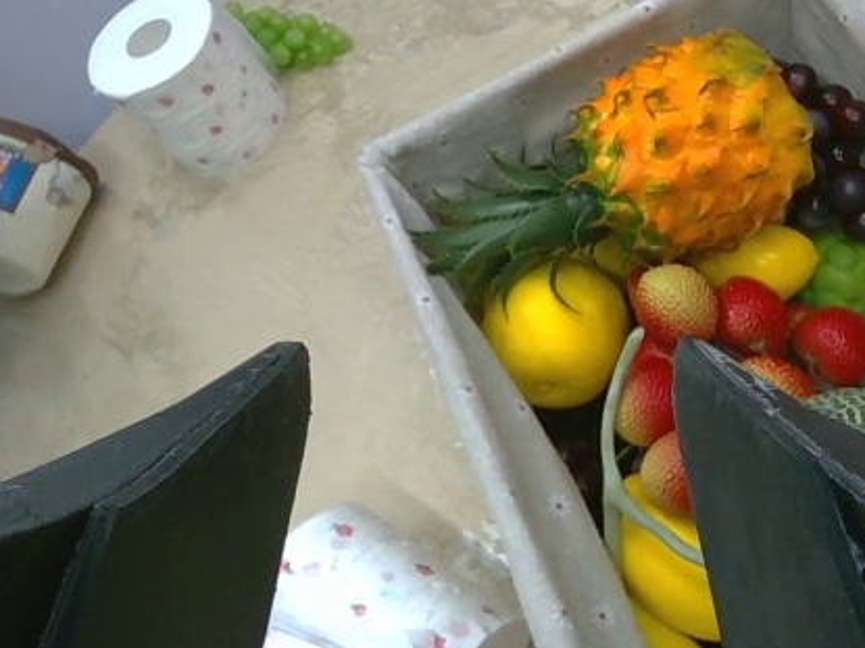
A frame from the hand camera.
more distant: the pineapple or the cream-wrapped paper towel roll located at (x=176, y=59) = The cream-wrapped paper towel roll
length of the cream-wrapped paper towel roll located at (x=176, y=59) = 15.2 cm
breadth of the cream-wrapped paper towel roll located at (x=176, y=59) = 10.6 cm
straight-line distance the pineapple located at (x=690, y=151) to the cream-wrapped paper towel roll located at (x=176, y=59) = 41.6 cm
